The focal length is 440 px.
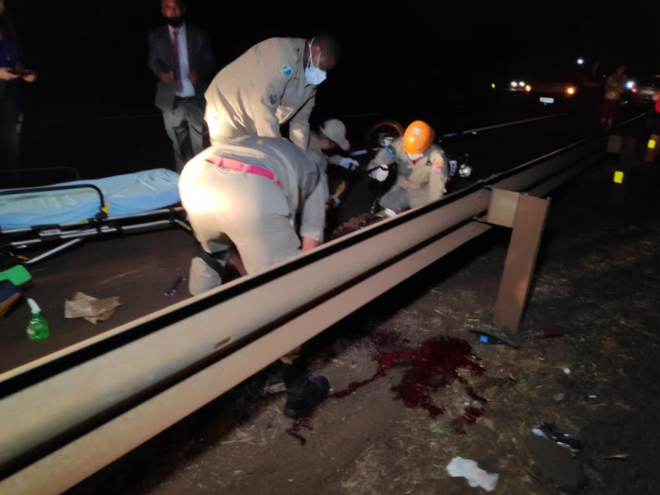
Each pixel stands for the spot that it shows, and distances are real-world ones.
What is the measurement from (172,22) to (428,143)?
355 centimetres

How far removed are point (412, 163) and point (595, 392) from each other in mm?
3460

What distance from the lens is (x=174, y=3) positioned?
5420mm

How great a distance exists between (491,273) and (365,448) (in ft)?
9.14

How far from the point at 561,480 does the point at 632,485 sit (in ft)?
1.24

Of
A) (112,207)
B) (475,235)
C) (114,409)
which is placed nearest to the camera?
(114,409)

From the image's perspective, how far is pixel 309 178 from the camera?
8.86ft

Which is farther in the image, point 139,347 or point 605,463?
point 605,463

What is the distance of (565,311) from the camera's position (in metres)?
3.95

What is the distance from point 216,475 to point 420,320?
2.05 meters

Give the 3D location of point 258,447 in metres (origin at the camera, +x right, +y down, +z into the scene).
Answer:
(-0.40, 1.11, 2.46)

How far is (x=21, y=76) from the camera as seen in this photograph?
4.87 metres

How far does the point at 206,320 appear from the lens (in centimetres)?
133

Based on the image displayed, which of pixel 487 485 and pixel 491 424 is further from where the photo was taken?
pixel 491 424

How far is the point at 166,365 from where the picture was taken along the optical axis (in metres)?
1.20

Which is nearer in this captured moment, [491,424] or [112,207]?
[491,424]

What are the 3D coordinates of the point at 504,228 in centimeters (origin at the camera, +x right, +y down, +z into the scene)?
(238, -26, 603)

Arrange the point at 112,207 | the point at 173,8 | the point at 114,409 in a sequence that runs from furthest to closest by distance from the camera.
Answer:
the point at 173,8 → the point at 112,207 → the point at 114,409

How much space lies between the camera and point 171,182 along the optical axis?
16.8 feet

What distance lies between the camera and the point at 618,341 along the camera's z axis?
3540mm

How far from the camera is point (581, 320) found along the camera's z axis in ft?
12.5

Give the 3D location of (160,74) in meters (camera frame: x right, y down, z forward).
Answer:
(-2.13, -2.18, 5.56)

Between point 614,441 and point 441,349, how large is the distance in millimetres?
1175
